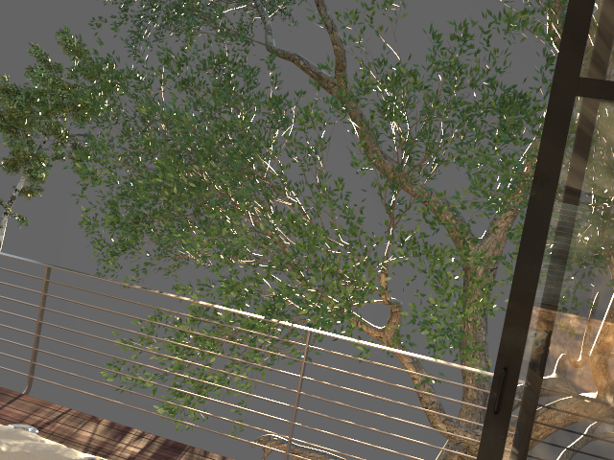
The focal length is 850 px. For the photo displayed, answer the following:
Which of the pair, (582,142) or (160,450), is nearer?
(582,142)

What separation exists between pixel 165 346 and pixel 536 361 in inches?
248

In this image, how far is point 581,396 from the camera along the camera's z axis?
2928 millimetres

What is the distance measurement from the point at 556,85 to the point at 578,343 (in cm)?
90

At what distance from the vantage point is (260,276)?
7458 mm

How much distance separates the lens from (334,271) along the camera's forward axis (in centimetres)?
701

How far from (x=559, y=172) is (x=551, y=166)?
0.04 m

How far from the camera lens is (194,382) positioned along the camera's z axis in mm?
8407

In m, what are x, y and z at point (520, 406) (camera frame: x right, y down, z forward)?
(0.76, 0.63, 3.00)

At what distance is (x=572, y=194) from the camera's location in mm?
2946

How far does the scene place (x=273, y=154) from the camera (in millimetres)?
8297

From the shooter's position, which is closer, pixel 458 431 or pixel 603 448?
pixel 603 448

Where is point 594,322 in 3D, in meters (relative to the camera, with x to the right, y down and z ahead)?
(0.99, 0.32, 2.92)

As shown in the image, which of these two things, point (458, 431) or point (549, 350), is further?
point (458, 431)

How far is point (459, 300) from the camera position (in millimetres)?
7430

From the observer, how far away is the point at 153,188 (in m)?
9.86

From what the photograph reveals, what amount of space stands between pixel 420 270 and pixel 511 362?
174 inches

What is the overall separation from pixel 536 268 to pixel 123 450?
2.40 metres

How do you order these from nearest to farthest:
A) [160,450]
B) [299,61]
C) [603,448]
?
[603,448] → [160,450] → [299,61]

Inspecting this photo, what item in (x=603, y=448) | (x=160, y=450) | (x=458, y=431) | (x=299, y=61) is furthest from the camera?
(x=299, y=61)

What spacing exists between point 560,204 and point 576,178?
4.0 inches

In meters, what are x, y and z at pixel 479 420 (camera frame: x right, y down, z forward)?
(2.43, 2.69, 11.91)

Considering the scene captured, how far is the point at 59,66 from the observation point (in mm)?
23459
